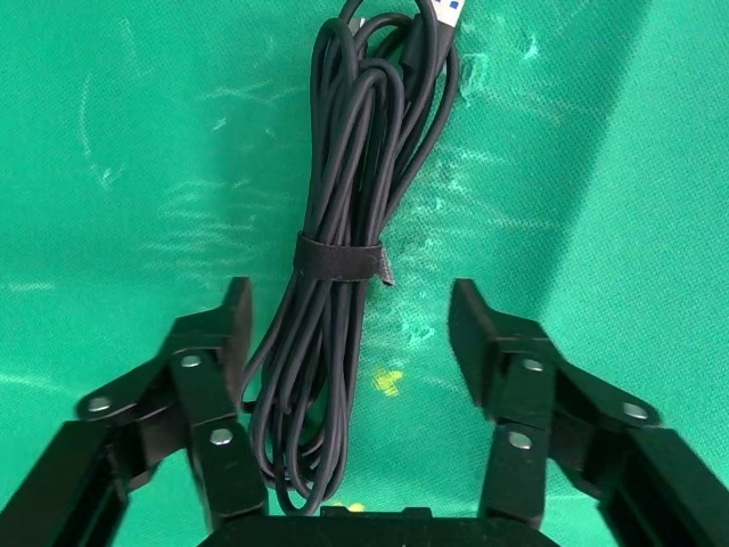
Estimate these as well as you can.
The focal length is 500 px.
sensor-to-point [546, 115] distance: 17.0 cm
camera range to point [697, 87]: 16.8 cm
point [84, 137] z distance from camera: 17.5 cm
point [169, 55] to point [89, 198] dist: 6.1 cm
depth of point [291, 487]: 18.6 cm
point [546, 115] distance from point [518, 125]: 0.9 cm
